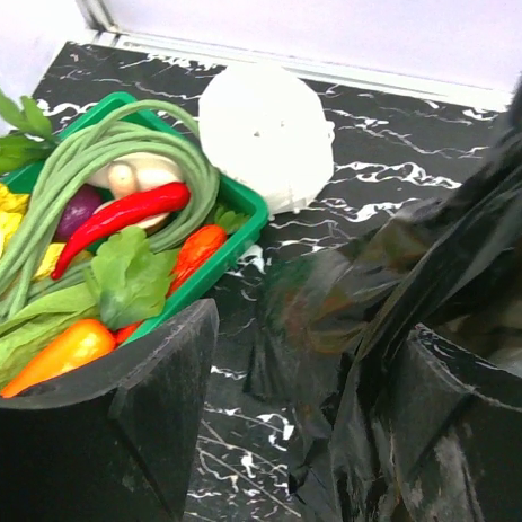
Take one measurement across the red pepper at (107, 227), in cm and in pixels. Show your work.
Physical span ≈ 14.0 cm
Edges: (59, 255), (184, 184)
Span in the image = sqrt((184 - 59)^2 + (255 - 184)^2) = 144 px
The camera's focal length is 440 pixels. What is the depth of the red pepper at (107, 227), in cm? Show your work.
Distance from the camera = focal length * physical span / span in the image = 440 * 14.0 / 144 = 42.8 cm
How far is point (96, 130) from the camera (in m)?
0.445
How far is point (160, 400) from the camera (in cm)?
9.5
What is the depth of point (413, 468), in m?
0.101
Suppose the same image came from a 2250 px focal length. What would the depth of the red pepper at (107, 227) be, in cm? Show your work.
Distance from the camera = focal length * physical span / span in the image = 2250 * 14.0 / 144 = 218.8 cm
